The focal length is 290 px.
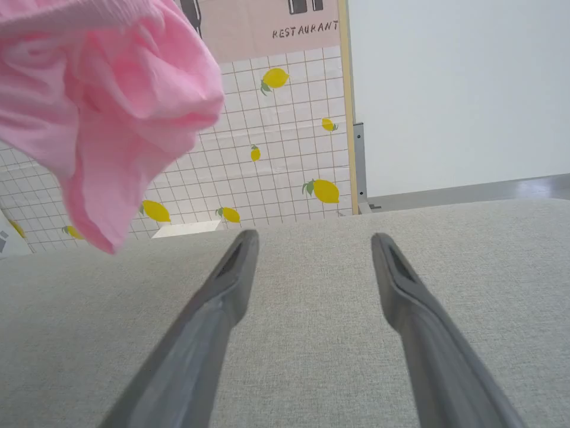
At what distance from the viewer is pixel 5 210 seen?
1095 millimetres

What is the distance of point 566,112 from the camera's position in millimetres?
925

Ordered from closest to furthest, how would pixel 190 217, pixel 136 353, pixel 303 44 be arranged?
pixel 136 353, pixel 303 44, pixel 190 217

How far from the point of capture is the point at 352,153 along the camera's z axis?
0.891 meters

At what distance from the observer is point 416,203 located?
1114 mm

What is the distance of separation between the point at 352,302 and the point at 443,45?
962 millimetres

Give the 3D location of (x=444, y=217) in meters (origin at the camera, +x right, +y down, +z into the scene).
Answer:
(0.226, 0.006, 0.401)

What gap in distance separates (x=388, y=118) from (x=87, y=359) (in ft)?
3.323

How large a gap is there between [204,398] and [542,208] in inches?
19.63

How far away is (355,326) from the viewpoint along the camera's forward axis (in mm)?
253

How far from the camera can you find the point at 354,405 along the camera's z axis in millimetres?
197

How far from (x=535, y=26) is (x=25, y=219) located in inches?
73.18

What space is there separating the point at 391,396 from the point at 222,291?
7.05 inches

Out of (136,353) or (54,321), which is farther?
(54,321)

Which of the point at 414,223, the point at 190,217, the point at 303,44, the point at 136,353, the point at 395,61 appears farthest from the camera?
the point at 190,217

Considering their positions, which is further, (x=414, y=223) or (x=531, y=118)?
(x=531, y=118)

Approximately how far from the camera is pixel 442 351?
2.48 inches

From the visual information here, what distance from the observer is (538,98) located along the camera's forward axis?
0.917m

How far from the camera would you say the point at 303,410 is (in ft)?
0.662

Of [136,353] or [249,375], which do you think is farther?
[136,353]

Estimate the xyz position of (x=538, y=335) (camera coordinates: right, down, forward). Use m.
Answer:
(0.200, 0.096, 0.214)

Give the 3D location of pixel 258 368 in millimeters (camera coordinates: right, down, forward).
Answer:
(-21, 124, 237)

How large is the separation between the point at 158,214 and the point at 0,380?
2.678 feet
